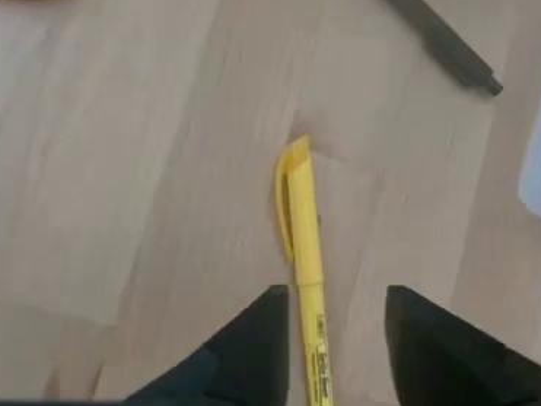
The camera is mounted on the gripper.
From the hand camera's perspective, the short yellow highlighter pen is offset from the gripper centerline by 4.8 cm down.
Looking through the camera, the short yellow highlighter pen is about 20.2 cm away.
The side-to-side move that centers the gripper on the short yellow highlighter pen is 0.5 cm left.
